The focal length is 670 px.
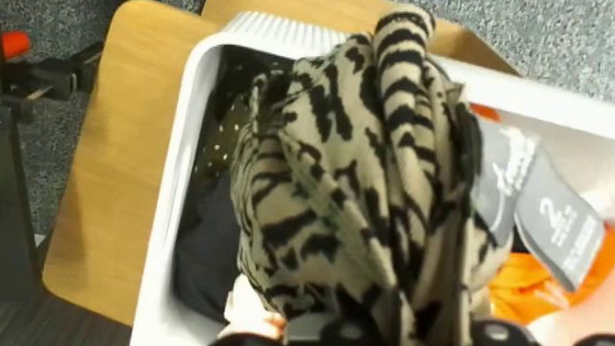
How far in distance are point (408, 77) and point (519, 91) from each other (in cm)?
33.0

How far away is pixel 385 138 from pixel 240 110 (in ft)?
1.190

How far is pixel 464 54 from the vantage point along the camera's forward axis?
1.158 metres

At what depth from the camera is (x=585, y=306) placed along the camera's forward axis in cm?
61.1

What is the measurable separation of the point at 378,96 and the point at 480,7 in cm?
113.3

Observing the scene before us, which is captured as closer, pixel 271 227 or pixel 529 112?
pixel 271 227

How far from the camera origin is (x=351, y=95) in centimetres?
15.0

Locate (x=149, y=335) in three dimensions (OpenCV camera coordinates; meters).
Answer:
(-0.120, 0.123, 0.496)

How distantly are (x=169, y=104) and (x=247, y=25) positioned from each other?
15.3 centimetres

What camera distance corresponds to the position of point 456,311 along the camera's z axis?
0.128 metres

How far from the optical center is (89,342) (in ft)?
2.741

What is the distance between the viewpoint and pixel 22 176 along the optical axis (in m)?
0.511

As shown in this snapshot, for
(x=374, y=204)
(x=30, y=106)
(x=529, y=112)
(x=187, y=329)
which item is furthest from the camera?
(x=187, y=329)

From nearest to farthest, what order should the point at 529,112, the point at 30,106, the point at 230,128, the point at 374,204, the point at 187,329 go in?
the point at 374,204 → the point at 529,112 → the point at 30,106 → the point at 230,128 → the point at 187,329

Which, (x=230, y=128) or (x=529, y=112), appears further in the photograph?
(x=230, y=128)

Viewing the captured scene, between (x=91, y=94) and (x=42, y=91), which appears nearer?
(x=42, y=91)

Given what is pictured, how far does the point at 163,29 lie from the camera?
55.2 cm

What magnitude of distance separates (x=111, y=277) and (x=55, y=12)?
0.770 metres

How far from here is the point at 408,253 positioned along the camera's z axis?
5.20 inches

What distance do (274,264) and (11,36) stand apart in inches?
21.60

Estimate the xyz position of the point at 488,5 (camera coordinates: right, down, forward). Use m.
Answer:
(0.312, -0.289, 1.212)

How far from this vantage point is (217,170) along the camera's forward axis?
0.522 m

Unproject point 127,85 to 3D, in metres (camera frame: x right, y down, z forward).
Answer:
(-0.154, -0.074, 0.569)
